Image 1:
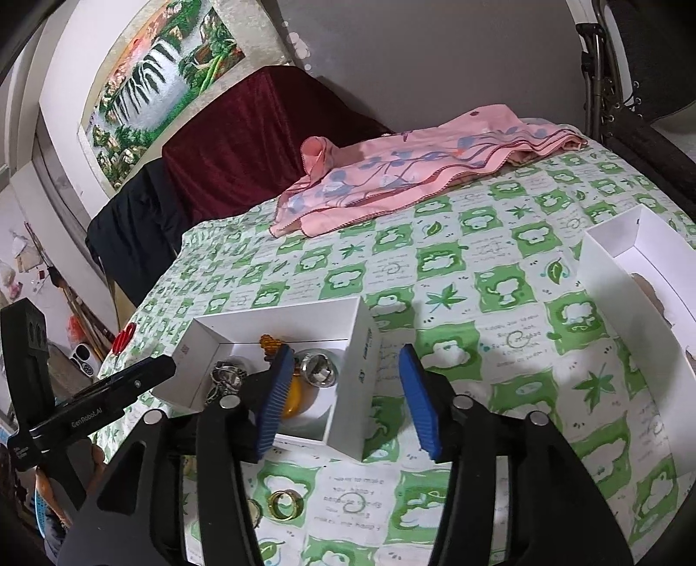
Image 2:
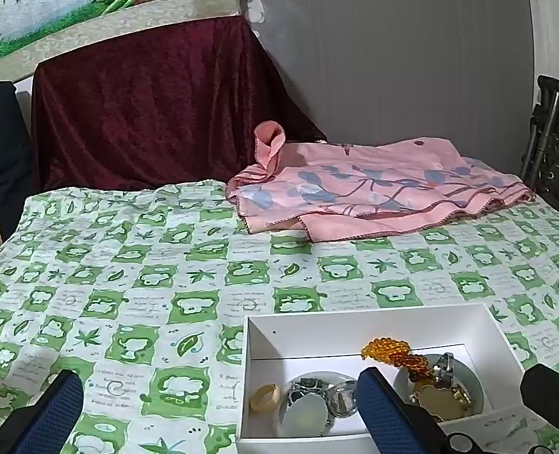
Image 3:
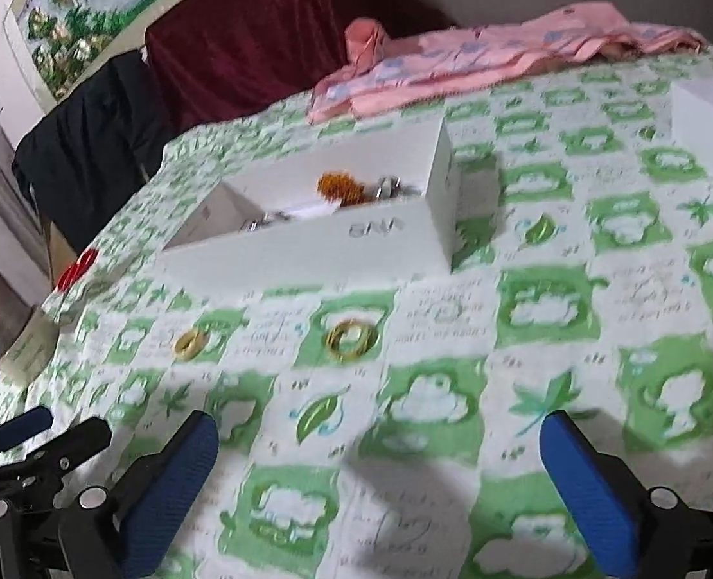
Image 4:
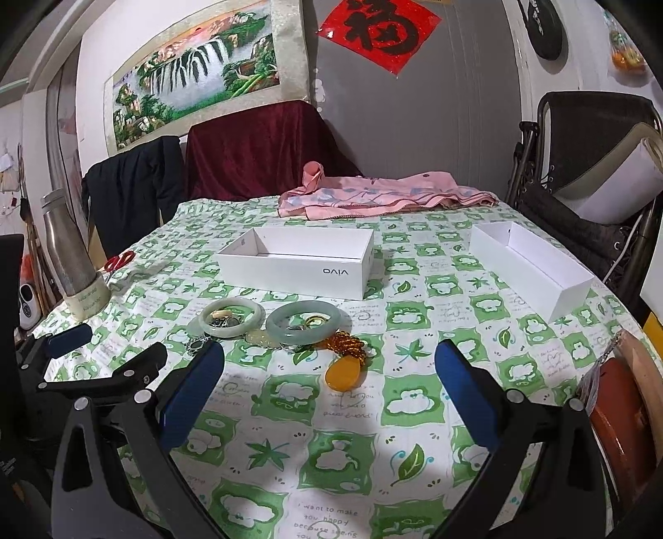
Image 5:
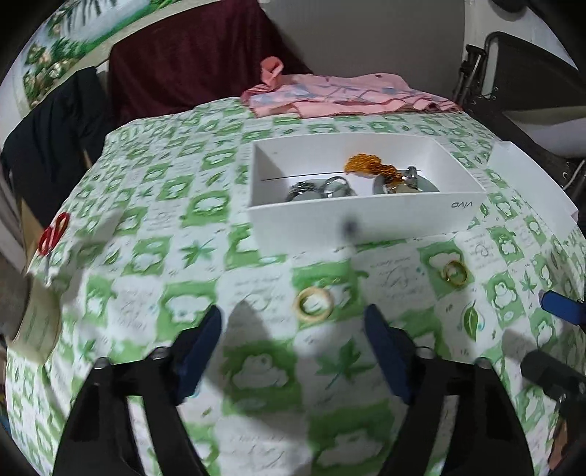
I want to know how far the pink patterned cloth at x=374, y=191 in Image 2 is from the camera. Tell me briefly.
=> 48.2 cm.
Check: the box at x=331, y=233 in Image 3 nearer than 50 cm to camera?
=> Yep.
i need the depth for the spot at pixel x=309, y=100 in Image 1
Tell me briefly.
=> Around 49.1 cm.
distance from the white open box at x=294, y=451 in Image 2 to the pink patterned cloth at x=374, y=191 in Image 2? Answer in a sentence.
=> It comes to 39.6 cm.
